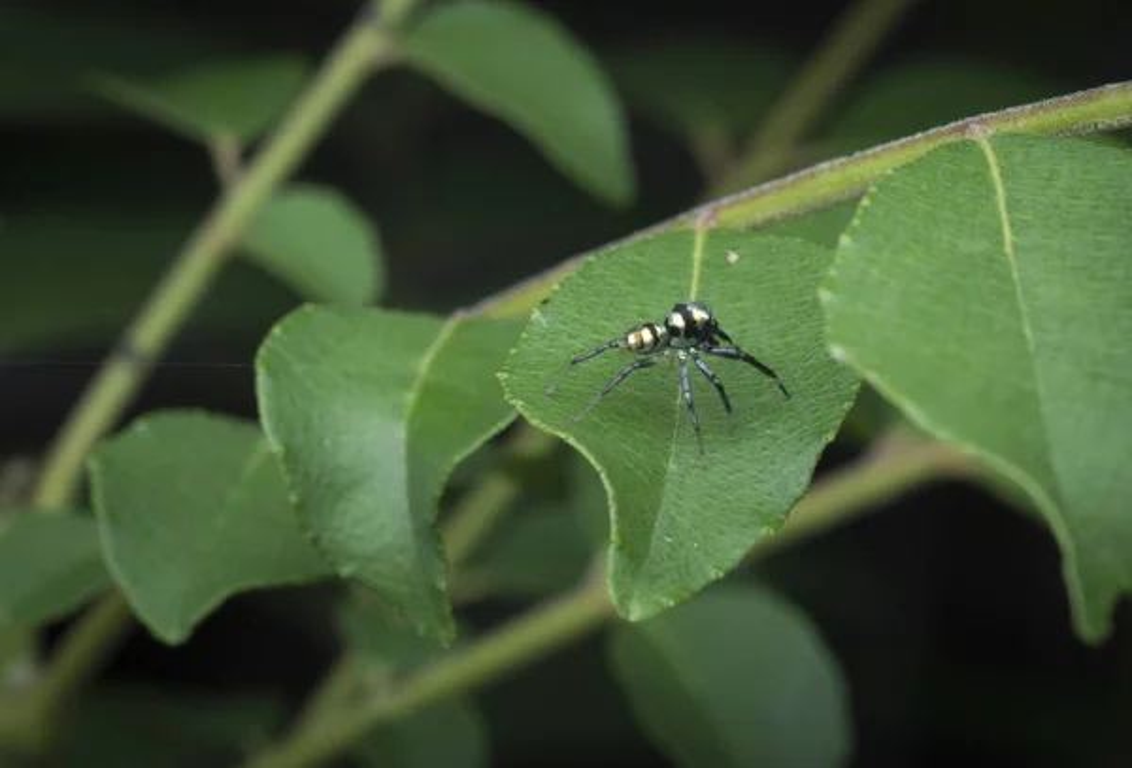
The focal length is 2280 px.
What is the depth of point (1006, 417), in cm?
12.8
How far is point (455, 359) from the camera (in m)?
0.162
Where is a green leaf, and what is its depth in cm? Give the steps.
Pixel: (655, 419)
Edges: (663, 608), (712, 231)
Size in the image = sqrt((712 - 663)^2 + (608 - 231)^2) = 380 px
Actual size ≈ 2.5 cm
Distance from the camera = focal length * actual size / size in the image = 2280 * 2.5 / 380 = 15.0 cm
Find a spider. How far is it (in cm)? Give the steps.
Pixel: (680, 344)
Edges: (566, 365), (768, 367)
Size in the image = sqrt((768 - 566)^2 + (367 - 365)^2) = 202 px
Actual size ≈ 1.4 cm
Distance from the camera = focal length * actual size / size in the image = 2280 * 1.4 / 202 = 15.8 cm
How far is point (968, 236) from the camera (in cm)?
14.0
